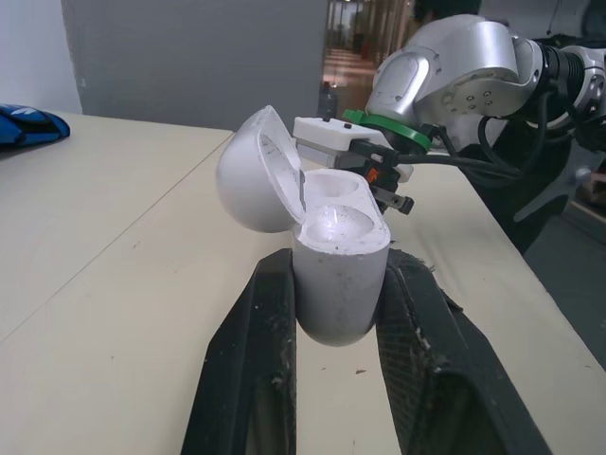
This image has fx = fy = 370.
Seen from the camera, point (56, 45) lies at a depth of 70.9 cm.
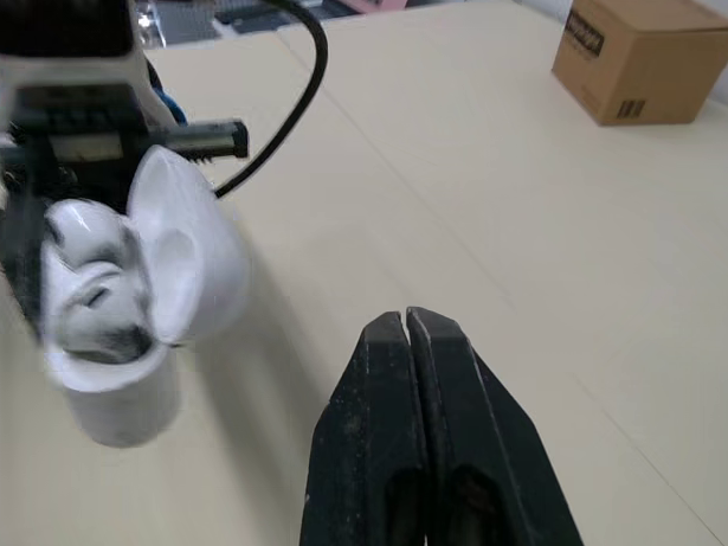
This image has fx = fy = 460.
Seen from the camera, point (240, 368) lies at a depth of 27.0 cm.
